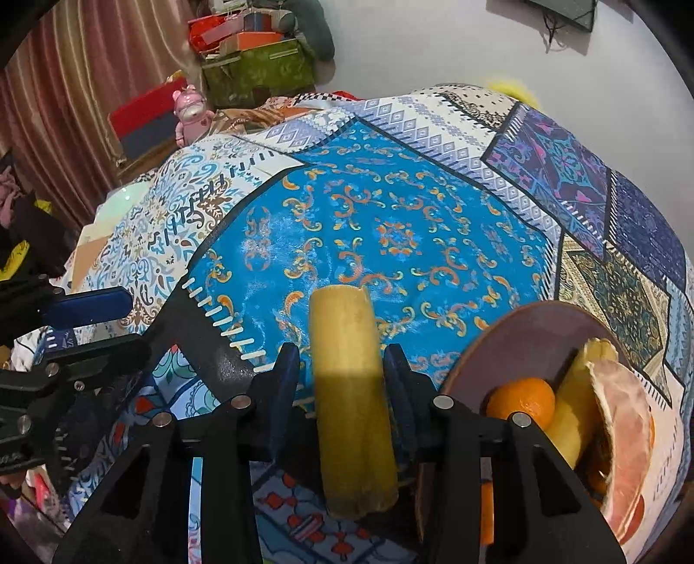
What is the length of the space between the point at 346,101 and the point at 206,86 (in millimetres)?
1029

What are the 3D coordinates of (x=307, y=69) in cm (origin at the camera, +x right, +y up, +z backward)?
(-16.4, 114.1, -105.6)

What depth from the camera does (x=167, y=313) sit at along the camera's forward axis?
0.522ft

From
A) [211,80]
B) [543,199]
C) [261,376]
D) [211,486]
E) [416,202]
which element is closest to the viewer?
[211,486]

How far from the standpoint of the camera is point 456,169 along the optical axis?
23.7 cm

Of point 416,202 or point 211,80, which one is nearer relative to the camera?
point 416,202

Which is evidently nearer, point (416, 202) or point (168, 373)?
point (168, 373)

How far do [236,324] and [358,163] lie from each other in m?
0.165

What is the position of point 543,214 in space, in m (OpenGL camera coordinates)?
(0.224, 0.080, -0.223)

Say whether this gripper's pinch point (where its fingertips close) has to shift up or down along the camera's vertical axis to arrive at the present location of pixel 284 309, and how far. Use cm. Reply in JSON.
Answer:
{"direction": "up", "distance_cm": 2.4}

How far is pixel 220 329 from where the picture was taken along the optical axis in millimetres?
151

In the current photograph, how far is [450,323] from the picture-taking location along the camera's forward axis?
0.146m

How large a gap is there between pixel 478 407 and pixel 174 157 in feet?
1.000

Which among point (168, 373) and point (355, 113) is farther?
point (355, 113)

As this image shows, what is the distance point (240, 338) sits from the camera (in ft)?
0.487

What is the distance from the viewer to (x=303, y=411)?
0.419ft

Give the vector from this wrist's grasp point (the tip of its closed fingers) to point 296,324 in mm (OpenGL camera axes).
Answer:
(-26, 15, -23)

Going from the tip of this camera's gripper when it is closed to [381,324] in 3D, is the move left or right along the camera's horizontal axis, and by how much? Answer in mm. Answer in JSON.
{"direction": "right", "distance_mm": 23}

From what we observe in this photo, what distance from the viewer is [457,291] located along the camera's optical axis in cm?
15.8

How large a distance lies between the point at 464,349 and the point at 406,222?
100 millimetres

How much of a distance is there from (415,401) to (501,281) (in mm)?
133

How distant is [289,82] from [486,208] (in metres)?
1.310

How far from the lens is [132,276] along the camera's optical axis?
16.9 centimetres

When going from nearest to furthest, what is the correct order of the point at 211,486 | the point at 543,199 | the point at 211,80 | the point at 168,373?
the point at 211,486, the point at 168,373, the point at 543,199, the point at 211,80

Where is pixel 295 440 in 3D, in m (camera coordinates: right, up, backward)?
(-0.022, -0.076, -0.118)

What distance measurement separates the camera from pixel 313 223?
6.80 inches

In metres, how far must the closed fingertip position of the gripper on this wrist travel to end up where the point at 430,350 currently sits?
0.049
